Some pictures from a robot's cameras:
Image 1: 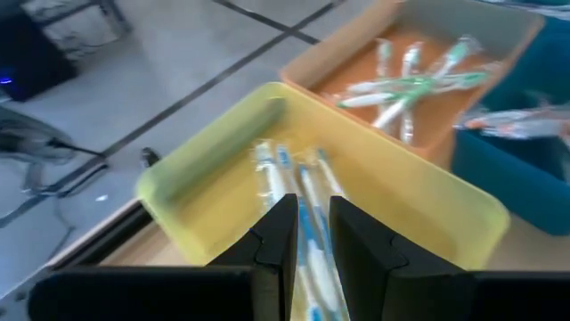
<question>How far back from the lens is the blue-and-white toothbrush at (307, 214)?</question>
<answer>283 mm</answer>
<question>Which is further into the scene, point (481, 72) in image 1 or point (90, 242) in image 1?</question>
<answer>point (481, 72) in image 1</answer>
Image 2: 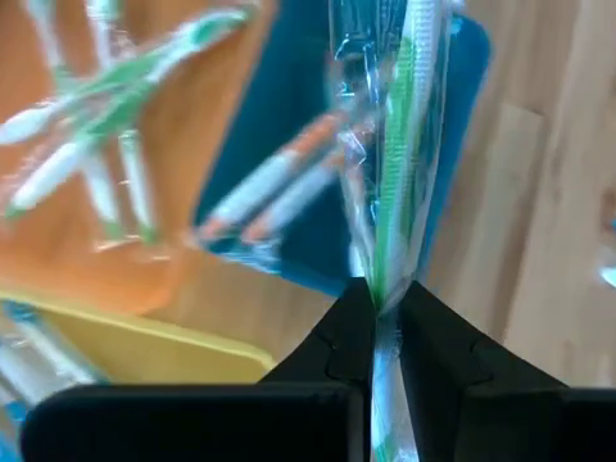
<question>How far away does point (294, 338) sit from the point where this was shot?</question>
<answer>283 mm</answer>
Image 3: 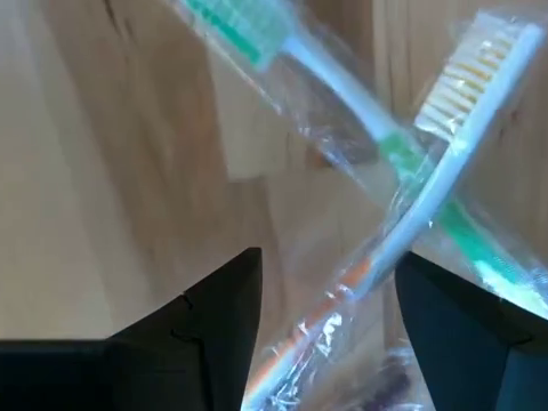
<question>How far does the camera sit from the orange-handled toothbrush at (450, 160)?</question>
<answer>97 mm</answer>
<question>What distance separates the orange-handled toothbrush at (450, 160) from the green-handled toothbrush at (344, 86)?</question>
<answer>35 mm</answer>
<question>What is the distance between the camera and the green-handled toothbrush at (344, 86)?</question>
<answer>99 mm</answer>
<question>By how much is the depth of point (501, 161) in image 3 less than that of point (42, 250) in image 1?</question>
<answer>1211 mm</answer>
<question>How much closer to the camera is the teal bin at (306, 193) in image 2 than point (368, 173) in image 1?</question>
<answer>72 mm</answer>
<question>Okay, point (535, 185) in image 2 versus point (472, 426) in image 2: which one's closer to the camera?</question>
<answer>point (472, 426) in image 2</answer>
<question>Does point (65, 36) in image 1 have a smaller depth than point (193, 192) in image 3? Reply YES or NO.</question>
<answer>NO</answer>
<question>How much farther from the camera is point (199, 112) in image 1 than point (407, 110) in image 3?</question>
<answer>1640 mm</answer>
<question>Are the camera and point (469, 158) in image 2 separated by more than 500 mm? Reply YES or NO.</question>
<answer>NO</answer>
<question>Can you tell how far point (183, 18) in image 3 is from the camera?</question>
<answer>95 mm</answer>
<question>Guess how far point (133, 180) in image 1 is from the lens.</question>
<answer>1488 mm</answer>
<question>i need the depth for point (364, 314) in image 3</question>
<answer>122 mm</answer>
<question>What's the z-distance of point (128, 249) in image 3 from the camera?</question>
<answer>113 mm</answer>
